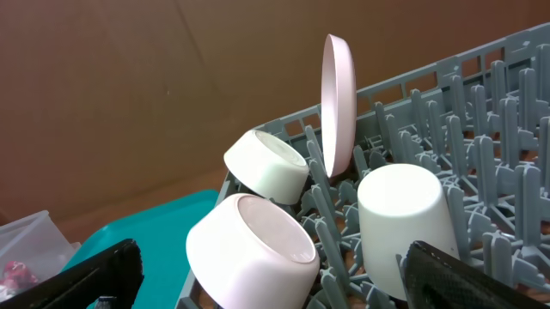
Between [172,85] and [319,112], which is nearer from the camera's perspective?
[319,112]

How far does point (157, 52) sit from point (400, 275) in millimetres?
559

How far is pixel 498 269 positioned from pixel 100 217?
0.776 metres

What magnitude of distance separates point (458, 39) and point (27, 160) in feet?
3.276

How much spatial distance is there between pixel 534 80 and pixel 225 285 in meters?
0.394

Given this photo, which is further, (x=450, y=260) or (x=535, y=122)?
(x=535, y=122)

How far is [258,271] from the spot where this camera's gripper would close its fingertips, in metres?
0.104

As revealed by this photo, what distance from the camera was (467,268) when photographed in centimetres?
7.2

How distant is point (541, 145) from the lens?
0.252 meters

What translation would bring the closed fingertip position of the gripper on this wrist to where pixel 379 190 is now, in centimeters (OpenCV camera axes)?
(7.7, -0.8, 10.4)

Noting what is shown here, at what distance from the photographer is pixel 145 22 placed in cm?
52.8

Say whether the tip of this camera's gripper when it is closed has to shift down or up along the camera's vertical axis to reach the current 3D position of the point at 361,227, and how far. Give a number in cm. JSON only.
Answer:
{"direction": "down", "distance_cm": 2.2}

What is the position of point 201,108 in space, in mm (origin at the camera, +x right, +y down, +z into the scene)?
(-154, -97, 604)

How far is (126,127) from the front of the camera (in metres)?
0.631

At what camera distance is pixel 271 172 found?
0.323 metres

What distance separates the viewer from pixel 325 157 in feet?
1.359

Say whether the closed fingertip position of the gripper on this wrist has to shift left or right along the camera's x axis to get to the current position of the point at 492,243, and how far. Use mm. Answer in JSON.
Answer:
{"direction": "right", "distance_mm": 135}

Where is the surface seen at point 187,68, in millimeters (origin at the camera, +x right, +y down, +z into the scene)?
(-172, -173, 565)

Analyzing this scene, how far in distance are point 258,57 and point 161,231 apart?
1.234 ft

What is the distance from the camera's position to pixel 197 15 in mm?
520

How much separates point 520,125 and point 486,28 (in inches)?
11.14

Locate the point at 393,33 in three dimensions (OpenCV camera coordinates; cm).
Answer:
(22.7, -22.7, 52.2)

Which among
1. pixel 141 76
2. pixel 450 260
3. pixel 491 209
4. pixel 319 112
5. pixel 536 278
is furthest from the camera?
pixel 141 76

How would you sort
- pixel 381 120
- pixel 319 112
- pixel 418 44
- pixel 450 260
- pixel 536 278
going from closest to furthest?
pixel 450 260 → pixel 536 278 → pixel 381 120 → pixel 319 112 → pixel 418 44

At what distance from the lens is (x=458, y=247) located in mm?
231

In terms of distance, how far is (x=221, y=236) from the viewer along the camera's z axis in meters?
0.198

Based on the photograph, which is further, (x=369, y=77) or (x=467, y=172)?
(x=369, y=77)
